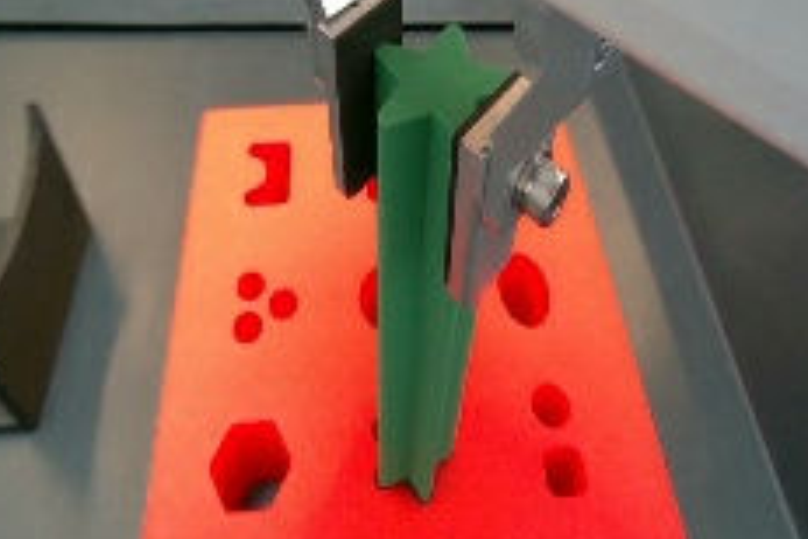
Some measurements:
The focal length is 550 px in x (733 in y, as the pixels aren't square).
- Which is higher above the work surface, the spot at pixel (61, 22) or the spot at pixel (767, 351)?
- The spot at pixel (767, 351)
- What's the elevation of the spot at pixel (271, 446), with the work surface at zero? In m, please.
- 0.035 m
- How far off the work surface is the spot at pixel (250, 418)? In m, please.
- 0.050 m
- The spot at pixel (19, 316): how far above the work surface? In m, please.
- 0.039 m
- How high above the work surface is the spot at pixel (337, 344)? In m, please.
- 0.052 m
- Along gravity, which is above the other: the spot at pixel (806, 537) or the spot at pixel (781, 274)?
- The spot at pixel (781, 274)
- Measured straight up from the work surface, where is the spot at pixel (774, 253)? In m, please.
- 0.048 m
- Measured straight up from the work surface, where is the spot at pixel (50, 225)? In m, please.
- 0.037 m
